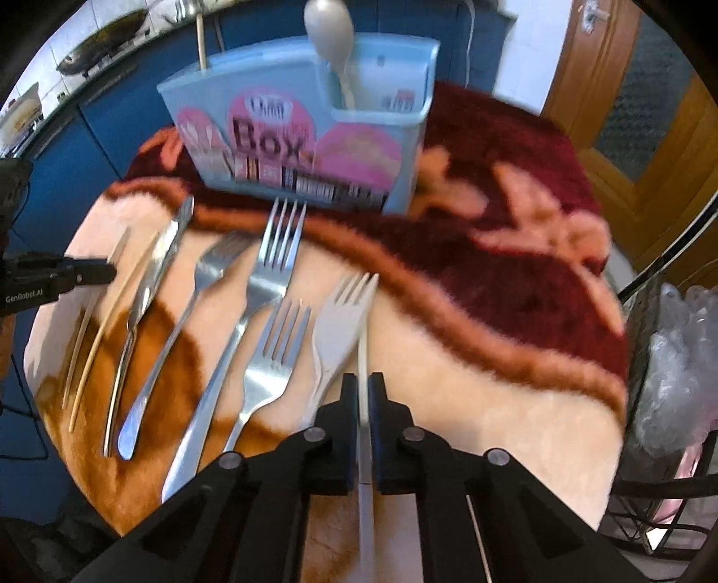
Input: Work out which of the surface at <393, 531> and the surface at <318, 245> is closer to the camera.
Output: The surface at <393, 531> is closest.
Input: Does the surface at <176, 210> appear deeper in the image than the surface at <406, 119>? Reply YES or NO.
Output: YES.
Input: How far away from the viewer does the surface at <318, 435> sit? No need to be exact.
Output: The depth is 8 centimeters.
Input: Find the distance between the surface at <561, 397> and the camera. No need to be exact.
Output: I'd estimate 12 centimeters.
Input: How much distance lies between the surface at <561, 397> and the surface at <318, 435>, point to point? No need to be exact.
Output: Close to 13 centimeters.
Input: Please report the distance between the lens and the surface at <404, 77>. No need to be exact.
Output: It's 13 centimeters away.
